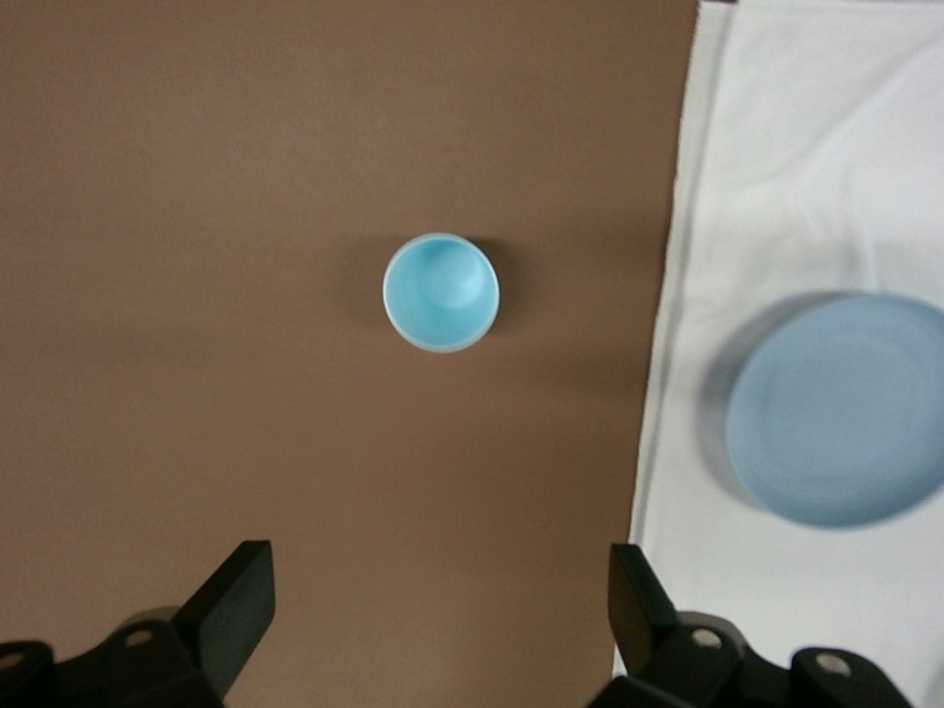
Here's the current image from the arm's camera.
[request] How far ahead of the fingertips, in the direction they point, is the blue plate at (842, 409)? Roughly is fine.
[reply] Looks like 12 inches.
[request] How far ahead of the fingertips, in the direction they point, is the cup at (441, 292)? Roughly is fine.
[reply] Looks like 11 inches.
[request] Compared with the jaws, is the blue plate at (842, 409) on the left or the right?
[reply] Easy: right.
